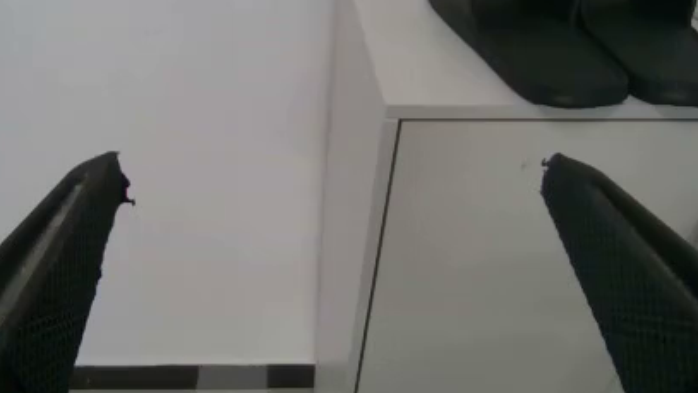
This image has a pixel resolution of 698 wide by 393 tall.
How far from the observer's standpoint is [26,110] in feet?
1.881

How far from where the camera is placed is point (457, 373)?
1.654 ft

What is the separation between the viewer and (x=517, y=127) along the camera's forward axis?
0.329m

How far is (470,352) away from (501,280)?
9.5 cm

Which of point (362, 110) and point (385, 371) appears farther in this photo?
point (385, 371)

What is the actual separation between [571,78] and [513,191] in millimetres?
76

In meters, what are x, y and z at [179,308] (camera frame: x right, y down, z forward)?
(-0.254, 0.166, 0.806)

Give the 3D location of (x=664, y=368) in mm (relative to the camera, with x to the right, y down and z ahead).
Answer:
(50, 27, 93)

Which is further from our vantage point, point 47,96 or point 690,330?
point 47,96

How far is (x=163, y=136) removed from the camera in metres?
0.619

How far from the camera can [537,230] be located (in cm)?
39.1

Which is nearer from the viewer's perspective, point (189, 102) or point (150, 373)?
point (189, 102)

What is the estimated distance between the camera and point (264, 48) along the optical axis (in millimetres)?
572

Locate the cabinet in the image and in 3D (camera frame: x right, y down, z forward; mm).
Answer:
[515, 325], at (132, 104, 465)

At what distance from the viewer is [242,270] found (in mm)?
766

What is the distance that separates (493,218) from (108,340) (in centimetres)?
68.9

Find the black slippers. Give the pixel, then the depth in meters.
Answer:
(585, 23), 0.385 meters

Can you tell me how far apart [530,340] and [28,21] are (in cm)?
55.4

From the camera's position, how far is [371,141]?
347 millimetres
